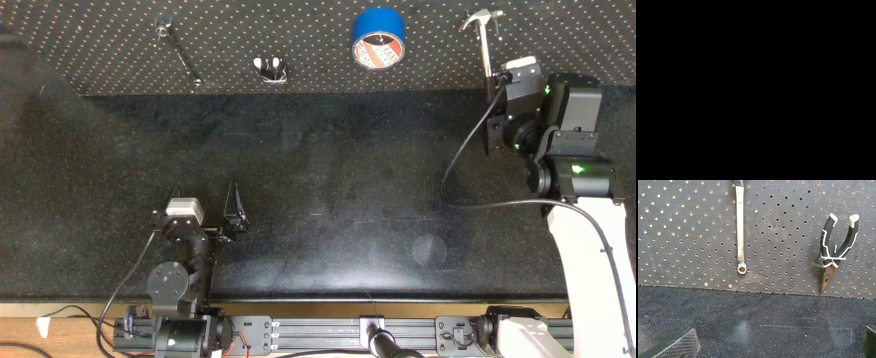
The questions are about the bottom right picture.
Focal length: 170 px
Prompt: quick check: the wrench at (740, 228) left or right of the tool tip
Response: left

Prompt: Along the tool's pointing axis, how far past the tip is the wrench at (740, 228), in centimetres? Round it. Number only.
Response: 24

